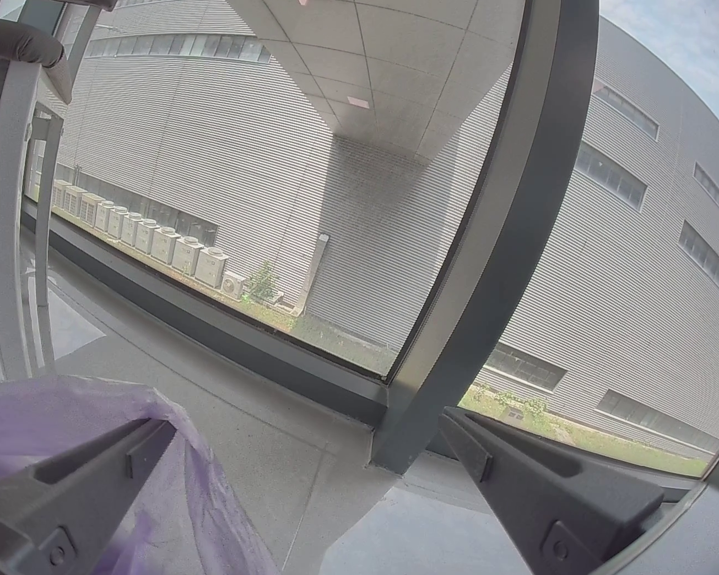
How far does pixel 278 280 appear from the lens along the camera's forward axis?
0.565 m

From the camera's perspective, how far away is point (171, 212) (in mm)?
552

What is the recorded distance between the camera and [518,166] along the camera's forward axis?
0.334 metres

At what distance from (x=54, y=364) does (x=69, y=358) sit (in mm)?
28

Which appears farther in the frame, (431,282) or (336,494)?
(431,282)

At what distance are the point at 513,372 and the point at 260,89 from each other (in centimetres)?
76.1

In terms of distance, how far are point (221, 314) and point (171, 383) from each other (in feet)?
0.629

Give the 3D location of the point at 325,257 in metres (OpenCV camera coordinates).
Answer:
(-0.065, -0.057, 0.544)

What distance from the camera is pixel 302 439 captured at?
44.0cm

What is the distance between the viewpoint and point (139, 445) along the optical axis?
0.058 meters

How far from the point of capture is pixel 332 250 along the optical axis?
0.539m

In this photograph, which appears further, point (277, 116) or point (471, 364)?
point (277, 116)

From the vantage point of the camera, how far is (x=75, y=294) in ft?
1.468

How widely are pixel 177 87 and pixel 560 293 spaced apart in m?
0.918

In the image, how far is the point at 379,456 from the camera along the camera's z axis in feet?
1.463

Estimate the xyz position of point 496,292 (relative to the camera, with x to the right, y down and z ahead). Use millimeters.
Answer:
(177, 8, 360)

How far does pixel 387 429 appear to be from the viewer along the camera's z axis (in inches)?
18.09

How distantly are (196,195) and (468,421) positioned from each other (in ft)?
2.101

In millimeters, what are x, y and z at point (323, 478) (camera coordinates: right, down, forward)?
(-44, 290, 387)

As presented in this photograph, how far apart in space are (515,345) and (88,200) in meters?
1.135

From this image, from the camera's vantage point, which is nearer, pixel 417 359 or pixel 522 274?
pixel 522 274
